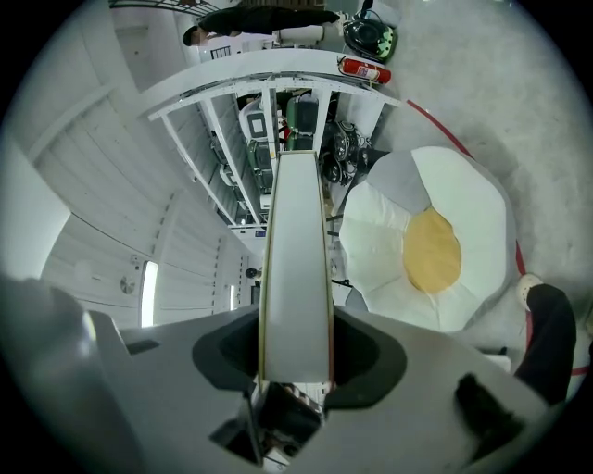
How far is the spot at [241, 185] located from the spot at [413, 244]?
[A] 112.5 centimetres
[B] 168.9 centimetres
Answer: [B]
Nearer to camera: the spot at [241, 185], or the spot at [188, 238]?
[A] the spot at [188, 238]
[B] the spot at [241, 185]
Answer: [B]
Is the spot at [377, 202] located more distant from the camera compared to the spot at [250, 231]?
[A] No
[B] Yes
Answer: [A]
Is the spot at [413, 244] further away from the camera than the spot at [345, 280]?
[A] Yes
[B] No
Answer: [B]
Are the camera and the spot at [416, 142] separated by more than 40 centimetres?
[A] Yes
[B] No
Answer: [A]
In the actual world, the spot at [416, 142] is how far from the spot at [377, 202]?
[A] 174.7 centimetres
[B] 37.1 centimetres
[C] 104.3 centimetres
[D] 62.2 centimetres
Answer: [D]
